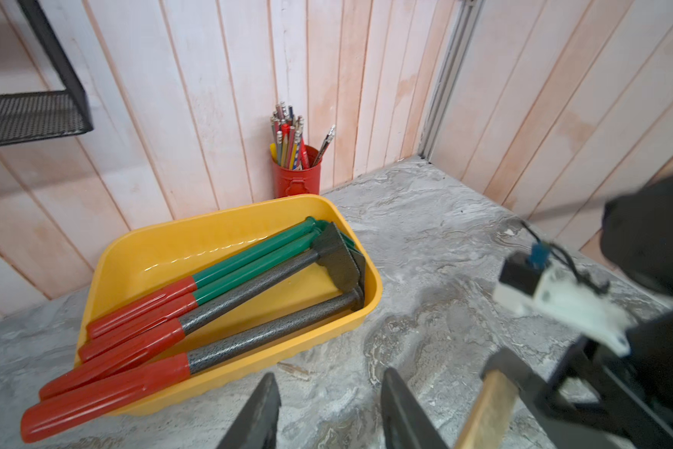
Query: Ignoring left-right and up-down, how far ahead of the fingers along the gripper's axis is the hoe handle in mm? Leave out the unit.
Result: 79
Query: I need to center on the hoe handle. Shift left or right?
Result: right
